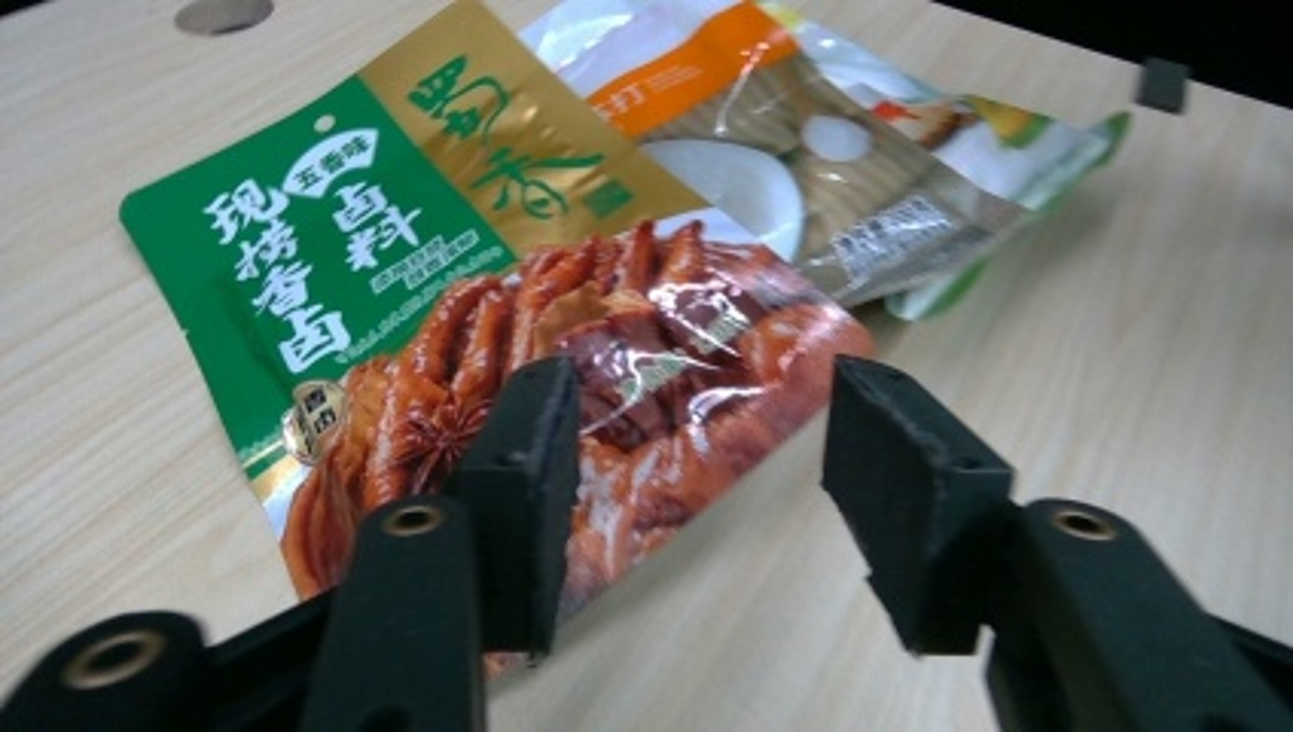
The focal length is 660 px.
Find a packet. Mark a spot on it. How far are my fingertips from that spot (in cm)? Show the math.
Where the fingertips would meet: at (703, 410), depth ≈ 11.4 cm
Packet: at (437, 236), depth ≈ 22.1 cm
Forward = object depth - fingertip depth = 22.1 - 11.4 = 10.7 cm
Right of the fingertips ≈ -8.0 cm
Down from the fingertips ≈ -5.1 cm
Distance = √(forward² + right² + down²) = √(10.7² + (-8.0)² + (-5.1)²) = 14.3 cm
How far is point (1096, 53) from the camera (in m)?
0.344
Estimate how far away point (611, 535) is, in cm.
17.0
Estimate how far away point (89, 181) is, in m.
0.271
